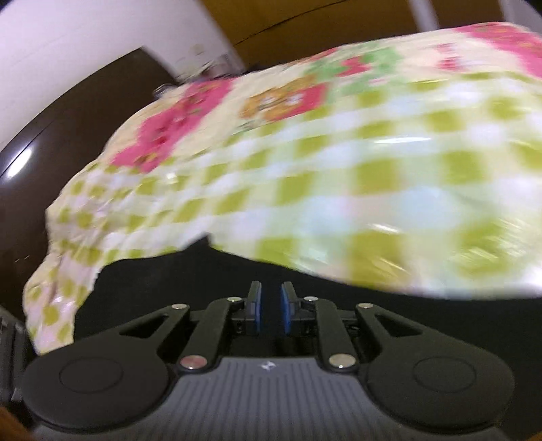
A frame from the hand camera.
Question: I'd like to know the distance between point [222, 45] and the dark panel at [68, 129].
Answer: Best guess: 1710 mm.

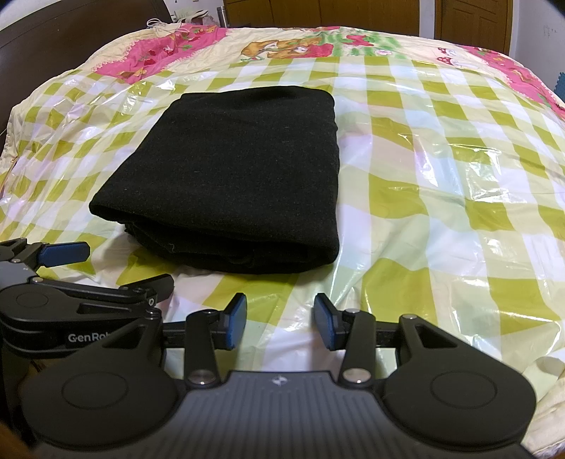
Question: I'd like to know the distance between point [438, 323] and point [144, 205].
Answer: Best guess: 226 mm.

